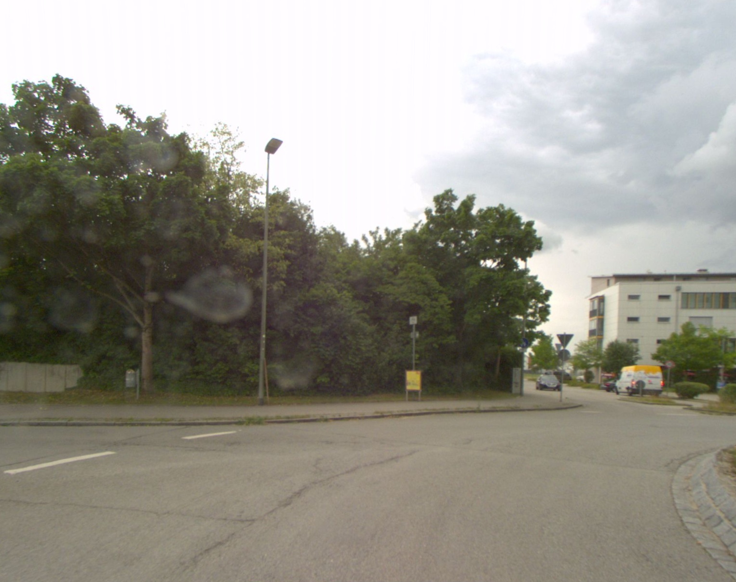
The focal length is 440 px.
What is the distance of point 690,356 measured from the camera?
4815 cm

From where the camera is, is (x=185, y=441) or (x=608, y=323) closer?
(x=185, y=441)

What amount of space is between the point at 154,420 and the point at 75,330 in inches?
258

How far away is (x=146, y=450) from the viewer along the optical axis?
7.38 meters

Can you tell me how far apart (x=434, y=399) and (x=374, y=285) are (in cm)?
596

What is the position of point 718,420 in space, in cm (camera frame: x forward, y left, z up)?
(1677, -1291, -483)

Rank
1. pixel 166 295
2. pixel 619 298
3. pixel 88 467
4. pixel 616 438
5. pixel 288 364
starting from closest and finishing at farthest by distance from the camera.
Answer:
1. pixel 88 467
2. pixel 616 438
3. pixel 288 364
4. pixel 166 295
5. pixel 619 298

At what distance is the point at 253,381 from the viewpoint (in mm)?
15583

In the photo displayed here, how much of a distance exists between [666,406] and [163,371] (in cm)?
2601

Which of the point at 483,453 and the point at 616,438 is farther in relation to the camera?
the point at 616,438

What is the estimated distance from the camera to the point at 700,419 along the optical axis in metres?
17.0

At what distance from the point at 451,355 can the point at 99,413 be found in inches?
629

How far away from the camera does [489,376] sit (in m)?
27.6

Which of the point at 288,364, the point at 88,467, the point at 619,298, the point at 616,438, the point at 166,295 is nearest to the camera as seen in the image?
the point at 88,467

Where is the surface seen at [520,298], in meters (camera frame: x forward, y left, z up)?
(20.66, -6.76, -0.47)

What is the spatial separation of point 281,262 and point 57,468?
518 inches

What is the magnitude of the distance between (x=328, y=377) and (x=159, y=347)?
6.25 meters

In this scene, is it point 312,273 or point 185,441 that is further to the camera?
point 312,273

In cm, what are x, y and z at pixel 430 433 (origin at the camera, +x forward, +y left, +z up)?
(1044, -150, -346)

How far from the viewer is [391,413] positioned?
13.9 m

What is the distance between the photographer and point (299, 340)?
18279 millimetres

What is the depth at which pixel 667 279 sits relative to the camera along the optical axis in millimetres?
61191

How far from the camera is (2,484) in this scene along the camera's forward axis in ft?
16.7
